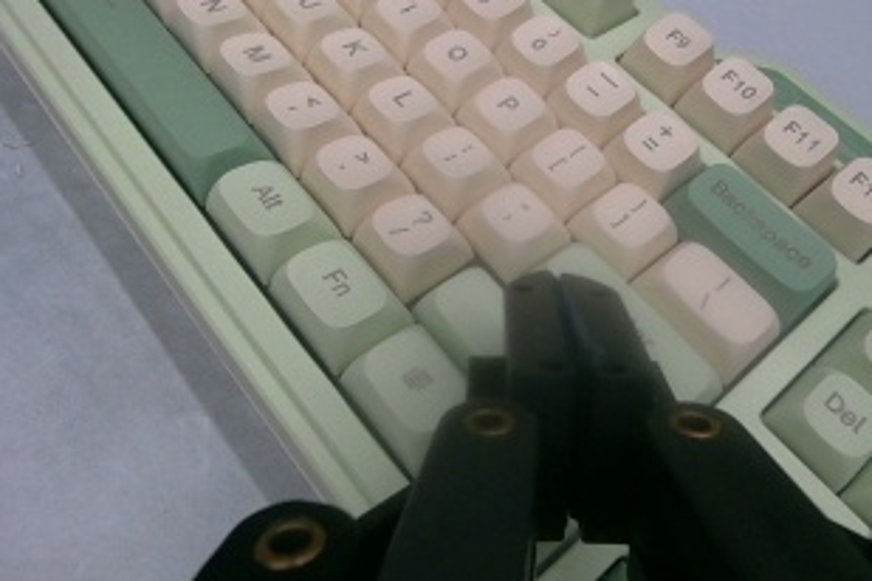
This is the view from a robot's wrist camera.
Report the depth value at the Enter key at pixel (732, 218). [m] 0.13 metres
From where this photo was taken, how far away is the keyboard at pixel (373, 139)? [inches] 5 inches
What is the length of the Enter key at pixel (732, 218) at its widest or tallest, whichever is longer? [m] 0.04 metres
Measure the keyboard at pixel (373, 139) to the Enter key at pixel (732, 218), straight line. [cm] 8 centimetres
